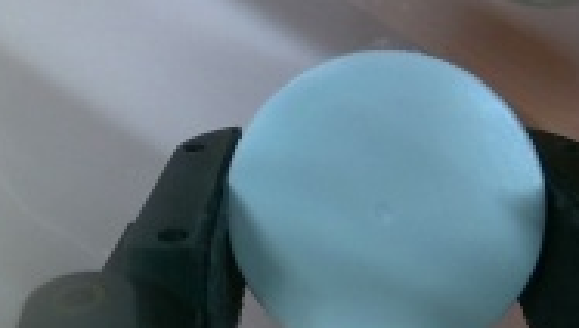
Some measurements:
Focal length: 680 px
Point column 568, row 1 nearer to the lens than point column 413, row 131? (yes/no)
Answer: no
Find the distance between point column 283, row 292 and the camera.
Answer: 8.7 centimetres
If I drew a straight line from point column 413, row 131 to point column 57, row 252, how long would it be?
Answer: 13.8 centimetres
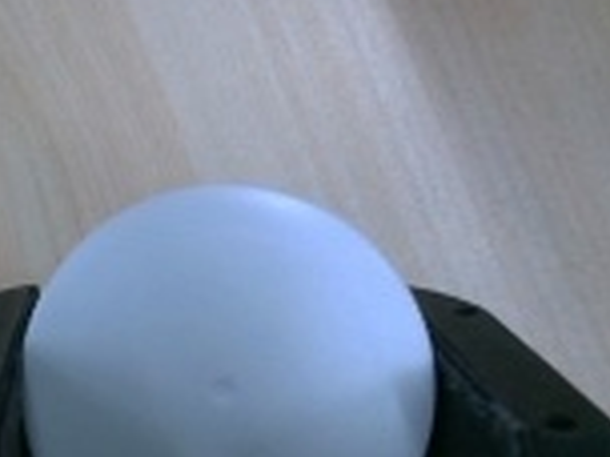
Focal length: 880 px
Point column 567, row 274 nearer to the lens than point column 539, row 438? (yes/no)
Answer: no
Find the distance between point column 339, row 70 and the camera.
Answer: 15.0 centimetres
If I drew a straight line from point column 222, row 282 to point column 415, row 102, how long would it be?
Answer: 7.7 centimetres
